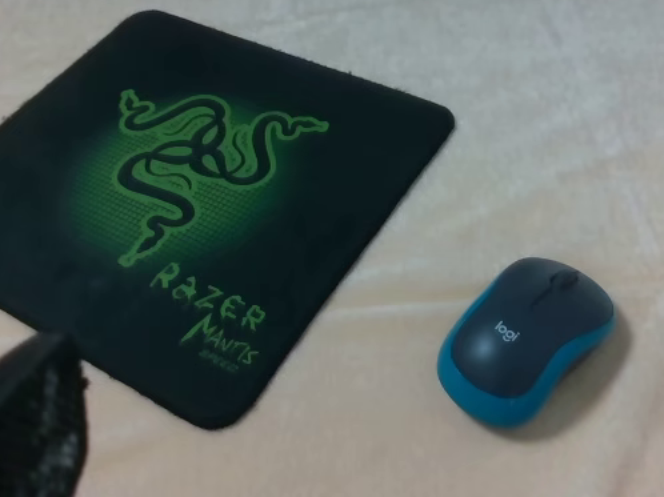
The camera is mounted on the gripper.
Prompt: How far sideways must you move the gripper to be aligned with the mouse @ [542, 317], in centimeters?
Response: 8.0 cm to the right.

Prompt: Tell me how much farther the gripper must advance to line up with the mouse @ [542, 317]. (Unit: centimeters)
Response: 22.3 cm.

